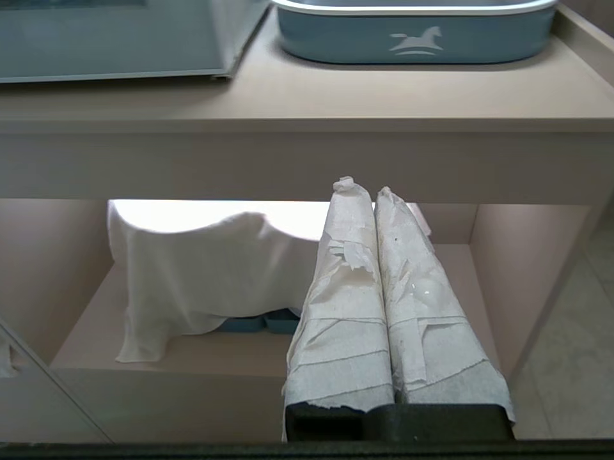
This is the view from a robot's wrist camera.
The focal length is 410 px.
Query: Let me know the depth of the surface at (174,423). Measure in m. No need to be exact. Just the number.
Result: 0.91
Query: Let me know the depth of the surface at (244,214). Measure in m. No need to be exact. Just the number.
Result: 0.67
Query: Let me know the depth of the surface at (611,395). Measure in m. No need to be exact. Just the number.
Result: 1.05
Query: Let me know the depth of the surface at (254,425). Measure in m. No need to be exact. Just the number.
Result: 0.89
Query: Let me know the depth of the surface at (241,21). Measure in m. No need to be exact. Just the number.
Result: 0.48
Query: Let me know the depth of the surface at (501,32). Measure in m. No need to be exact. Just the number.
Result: 0.43
